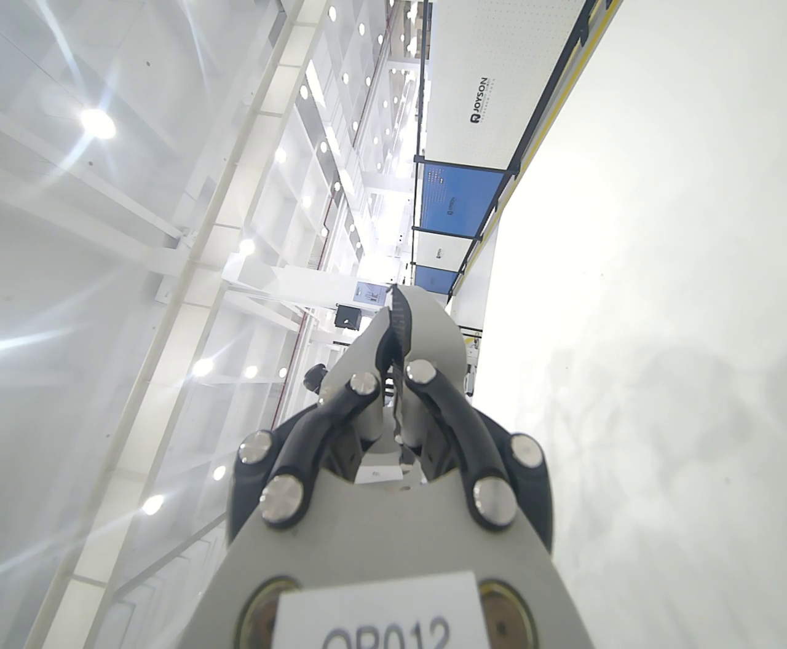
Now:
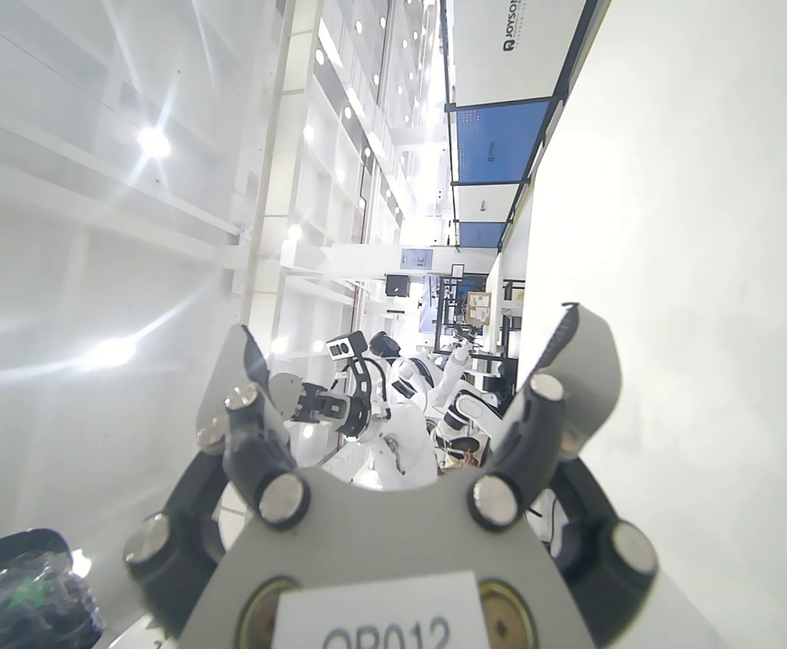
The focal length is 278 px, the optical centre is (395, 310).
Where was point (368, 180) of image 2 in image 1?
[334, 212]
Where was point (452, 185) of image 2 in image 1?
[413, 230]
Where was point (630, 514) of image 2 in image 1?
out of view
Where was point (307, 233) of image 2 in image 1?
[260, 250]
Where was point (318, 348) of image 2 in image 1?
[250, 375]
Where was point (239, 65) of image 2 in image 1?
[218, 76]
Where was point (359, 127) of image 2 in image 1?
[332, 162]
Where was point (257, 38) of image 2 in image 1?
[243, 58]
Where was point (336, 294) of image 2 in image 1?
[282, 318]
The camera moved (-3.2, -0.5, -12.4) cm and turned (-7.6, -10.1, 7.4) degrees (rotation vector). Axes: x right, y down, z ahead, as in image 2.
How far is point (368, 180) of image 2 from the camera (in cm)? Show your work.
In image 1: (334, 212)
Lens distortion: small
Without the rotation = (334, 212) rotated by (7.6, 10.1, -7.4) degrees = (367, 178)
Disparity in y = 178 - 180 = -2 px, too small to triangulate
Depth ≈ 852.1 cm
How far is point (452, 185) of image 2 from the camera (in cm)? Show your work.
In image 1: (413, 230)
Lens distortion: small
Without the rotation = (413, 230) rotated by (7.6, 10.1, -7.4) degrees = (452, 181)
Disparity in y = 181 - 185 = -4 px, too small to triangulate
Depth ≈ 373.6 cm
